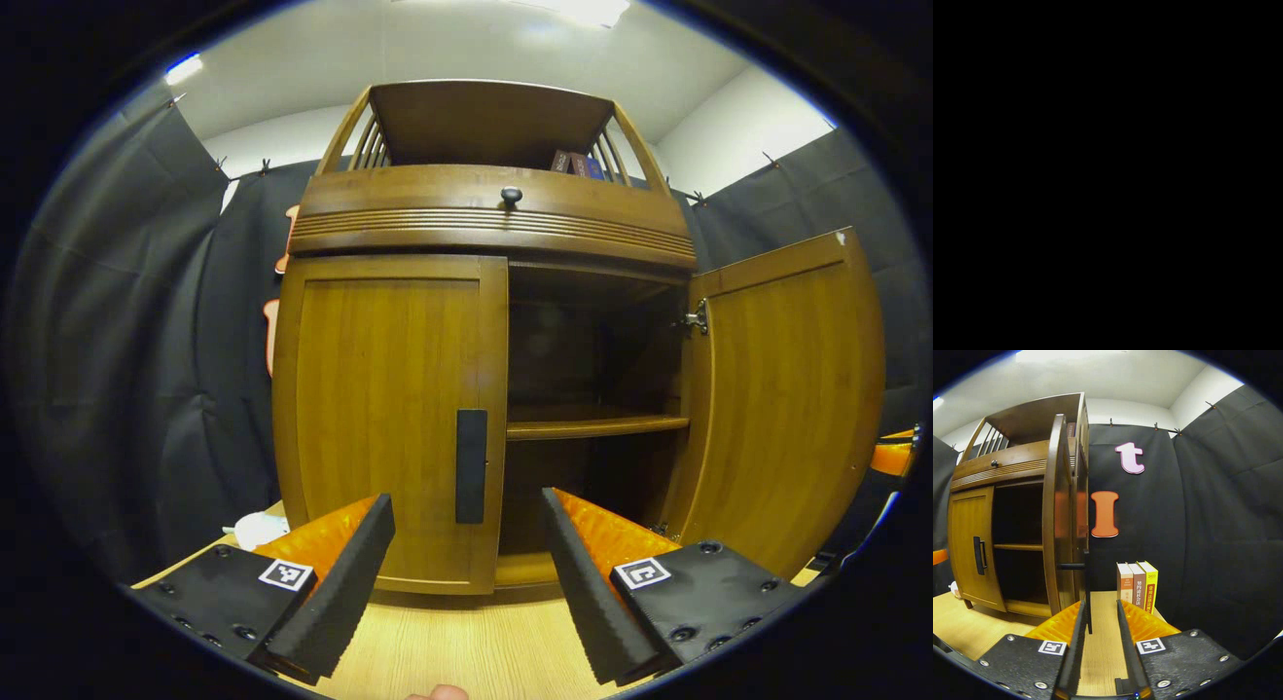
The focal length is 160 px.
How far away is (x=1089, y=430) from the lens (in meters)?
1.04

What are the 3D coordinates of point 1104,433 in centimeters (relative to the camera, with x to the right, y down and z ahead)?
(-1.7, -84.3, 105.5)

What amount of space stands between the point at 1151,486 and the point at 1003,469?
3.032ft

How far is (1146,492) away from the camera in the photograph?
40.97 inches

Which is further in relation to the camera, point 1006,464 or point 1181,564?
point 1181,564

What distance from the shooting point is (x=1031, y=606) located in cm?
47.9

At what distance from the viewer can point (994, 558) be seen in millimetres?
428

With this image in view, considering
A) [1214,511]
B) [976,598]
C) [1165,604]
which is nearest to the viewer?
[976,598]

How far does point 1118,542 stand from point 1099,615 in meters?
0.55

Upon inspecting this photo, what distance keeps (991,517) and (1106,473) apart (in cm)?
80.9

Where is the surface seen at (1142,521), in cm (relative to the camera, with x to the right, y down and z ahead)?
(23.5, -2.8, 102.7)

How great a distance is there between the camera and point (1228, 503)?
669 millimetres

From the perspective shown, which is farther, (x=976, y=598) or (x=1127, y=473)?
(x=1127, y=473)

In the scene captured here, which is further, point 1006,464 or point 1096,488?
point 1096,488

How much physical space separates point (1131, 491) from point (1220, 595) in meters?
0.96

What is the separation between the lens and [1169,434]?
1.12m

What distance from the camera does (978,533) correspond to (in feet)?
1.38

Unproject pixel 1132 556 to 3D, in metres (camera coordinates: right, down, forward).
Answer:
(0.163, 0.238, 1.011)

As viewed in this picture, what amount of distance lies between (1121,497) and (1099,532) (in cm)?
30.8

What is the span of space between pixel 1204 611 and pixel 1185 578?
0.32 meters

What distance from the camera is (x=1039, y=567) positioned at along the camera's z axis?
0.84 metres

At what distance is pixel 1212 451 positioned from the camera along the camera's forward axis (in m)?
0.73

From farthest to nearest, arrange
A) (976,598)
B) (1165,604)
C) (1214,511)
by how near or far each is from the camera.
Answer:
(1165,604) → (1214,511) → (976,598)
